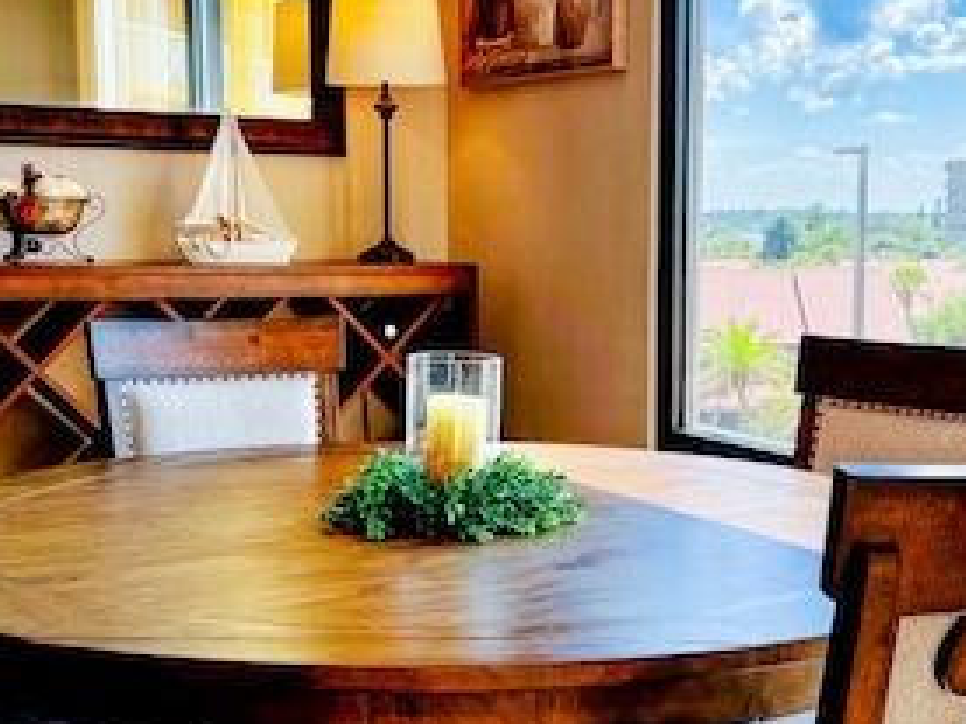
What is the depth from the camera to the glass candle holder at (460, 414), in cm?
186.2
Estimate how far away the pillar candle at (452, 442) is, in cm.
183.0
